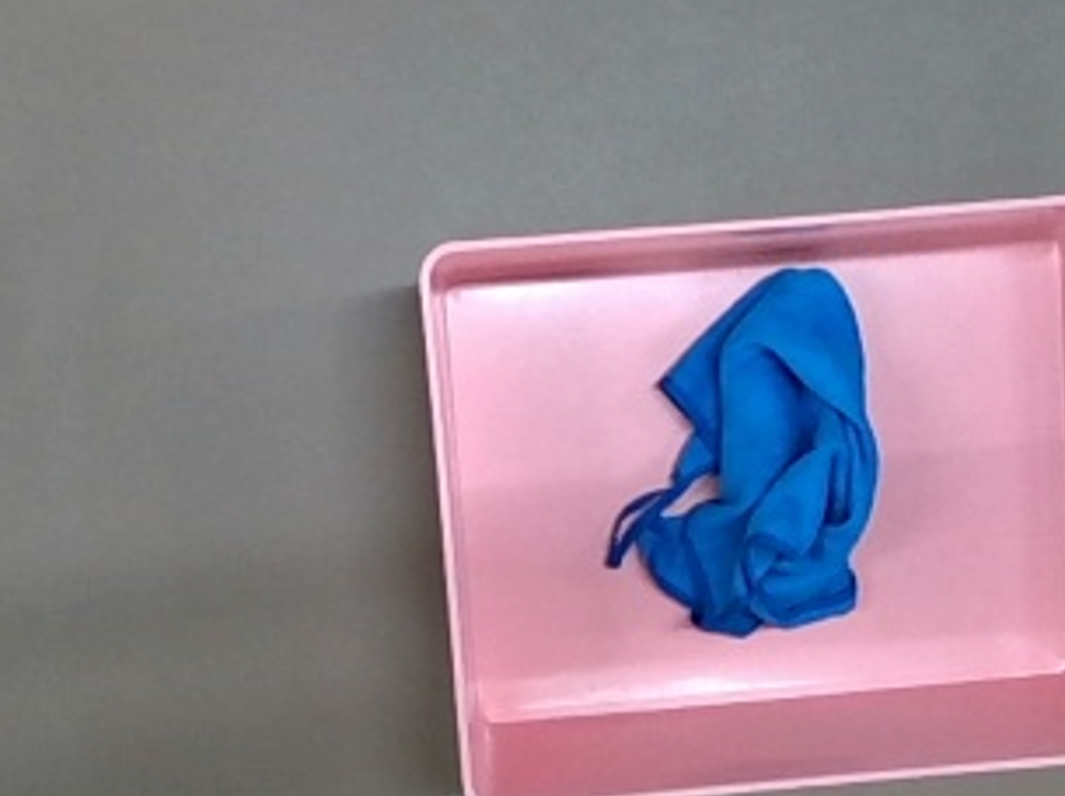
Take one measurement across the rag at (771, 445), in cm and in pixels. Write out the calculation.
Actual span ≈ 17.8 cm
Edge pixels: (712, 633), (828, 270)
Span in pixels = √((828 − 712)² + (633 − 270)²) = 381 px
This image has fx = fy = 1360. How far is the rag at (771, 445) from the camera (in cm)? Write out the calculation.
Depth = focal length × actual span / span in pixels = 1360 × 17.8 / 381 = 63.5 cm
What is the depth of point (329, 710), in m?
0.67
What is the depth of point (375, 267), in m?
0.64
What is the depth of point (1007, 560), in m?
0.66
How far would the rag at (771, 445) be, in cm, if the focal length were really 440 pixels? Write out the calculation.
Depth = focal length × actual span / span in pixels = 440 × 17.8 / 381 = 20.6 cm
